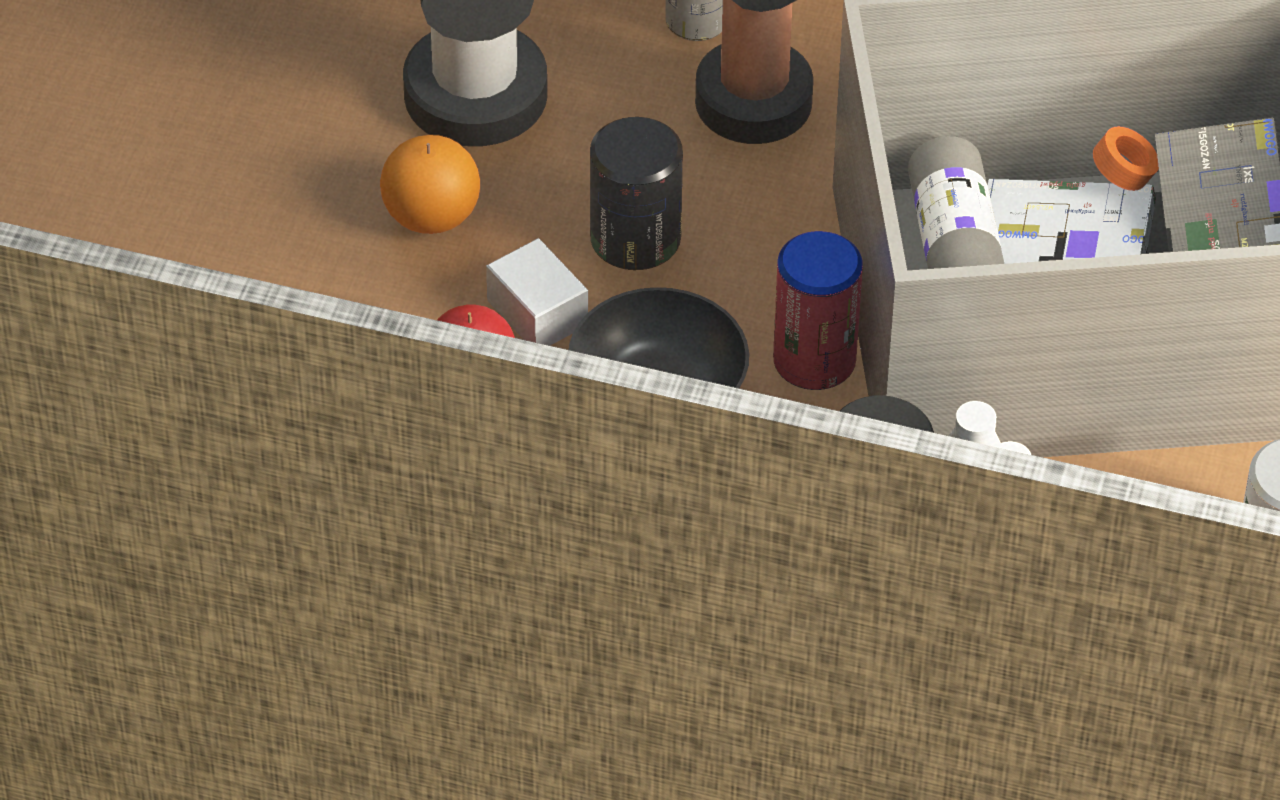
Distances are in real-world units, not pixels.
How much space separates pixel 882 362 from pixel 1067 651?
1.384ft

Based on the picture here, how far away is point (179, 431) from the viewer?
3.067 m

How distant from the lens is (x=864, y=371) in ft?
11.282

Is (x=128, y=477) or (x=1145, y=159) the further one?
(x=1145, y=159)

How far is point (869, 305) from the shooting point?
11.075 ft

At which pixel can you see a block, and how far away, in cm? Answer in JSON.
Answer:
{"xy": [536, 294], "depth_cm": 343.2}

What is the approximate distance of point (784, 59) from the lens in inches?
140.29

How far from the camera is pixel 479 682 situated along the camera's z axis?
319.4 centimetres

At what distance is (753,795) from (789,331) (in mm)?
391

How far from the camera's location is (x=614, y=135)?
345.4cm

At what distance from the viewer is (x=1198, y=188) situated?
3422 millimetres

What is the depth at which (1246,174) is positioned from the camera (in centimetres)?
341.7

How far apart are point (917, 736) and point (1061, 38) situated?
2.138ft

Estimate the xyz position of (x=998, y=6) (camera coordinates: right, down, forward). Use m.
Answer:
(0.282, -0.310, 3.411)

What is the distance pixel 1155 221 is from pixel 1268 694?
0.681 meters

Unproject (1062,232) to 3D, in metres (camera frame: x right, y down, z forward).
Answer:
(0.338, -0.134, 3.464)

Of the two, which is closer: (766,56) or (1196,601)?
(1196,601)

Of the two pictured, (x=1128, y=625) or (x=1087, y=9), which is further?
(x=1087, y=9)
